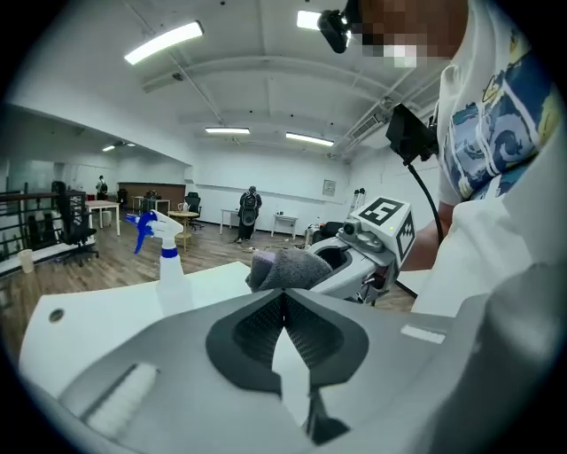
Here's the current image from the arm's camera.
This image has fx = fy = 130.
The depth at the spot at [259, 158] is 4.09 m.
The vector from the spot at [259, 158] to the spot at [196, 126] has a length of 2.22 m.
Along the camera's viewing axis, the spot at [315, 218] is 4.50 m out.
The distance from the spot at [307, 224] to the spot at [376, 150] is 3.06 m.
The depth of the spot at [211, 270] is 0.57 m.
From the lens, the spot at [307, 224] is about 4.52 m away.
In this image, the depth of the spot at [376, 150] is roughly 2.80 m.
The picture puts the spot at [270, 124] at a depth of 3.00 m.
